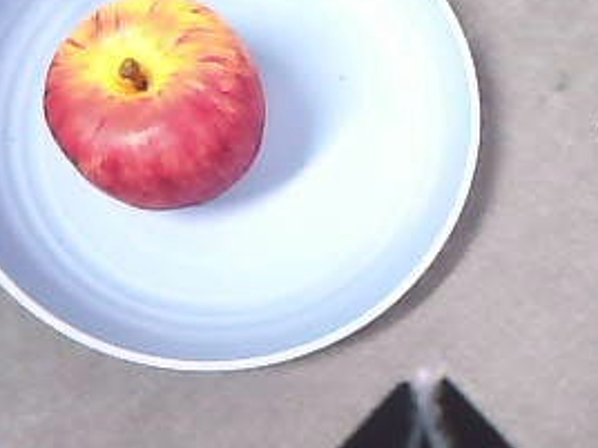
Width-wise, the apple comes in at 7.4 cm.
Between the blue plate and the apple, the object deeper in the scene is the blue plate.
